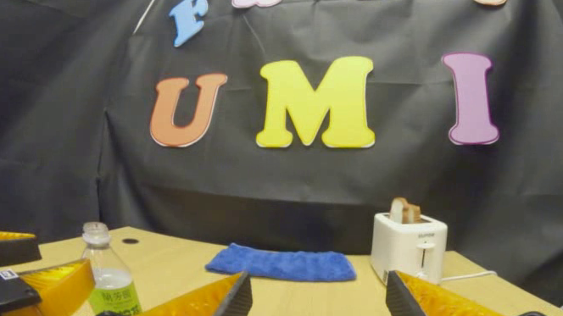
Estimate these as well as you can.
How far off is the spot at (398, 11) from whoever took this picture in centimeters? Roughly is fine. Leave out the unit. 75
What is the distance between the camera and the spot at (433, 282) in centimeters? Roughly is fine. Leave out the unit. 44
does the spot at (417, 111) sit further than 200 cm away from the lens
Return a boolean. false
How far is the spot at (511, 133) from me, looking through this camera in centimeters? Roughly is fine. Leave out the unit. 55
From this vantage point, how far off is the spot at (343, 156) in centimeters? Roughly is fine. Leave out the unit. 75
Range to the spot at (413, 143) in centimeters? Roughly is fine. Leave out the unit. 67
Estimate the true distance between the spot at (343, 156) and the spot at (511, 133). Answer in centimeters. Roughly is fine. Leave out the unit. 51
